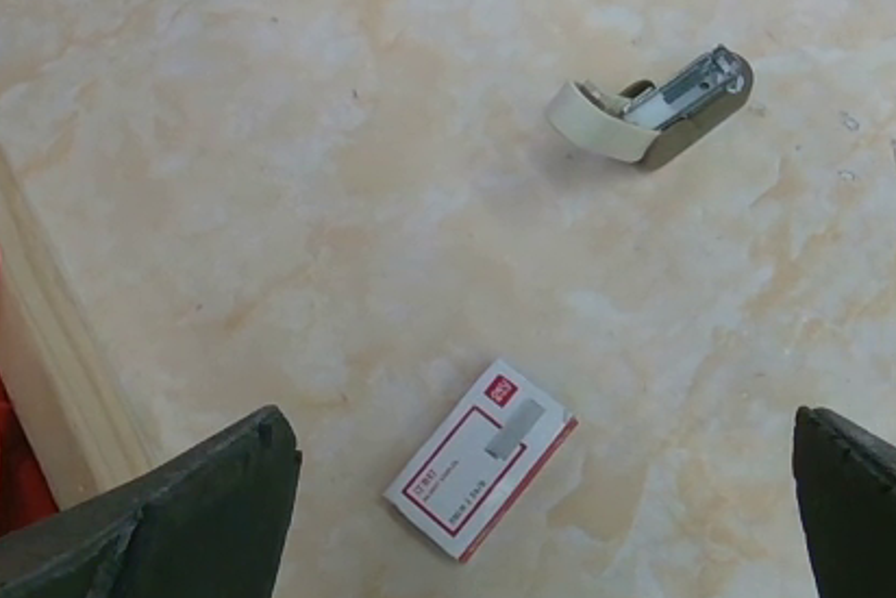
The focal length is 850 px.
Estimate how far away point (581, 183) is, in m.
0.359
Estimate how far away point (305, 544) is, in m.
0.325
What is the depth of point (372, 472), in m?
0.331
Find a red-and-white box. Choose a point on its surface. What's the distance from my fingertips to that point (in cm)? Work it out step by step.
Where the fingertips would meet: pixel (544, 432), depth ≈ 14.9 cm
Red-and-white box: pixel (507, 429), depth ≈ 31.9 cm
Forward = object depth - fingertip depth = 31.9 - 14.9 = 17.0 cm
Right of the fingertips ≈ -1.3 cm
Down from the fingertips ≈ 2.1 cm
Total distance = sqrt(forward^2 + right^2 + down^2) = sqrt(17.0^2 + (-1.3)^2 + 2.1^2) = 17.2 cm
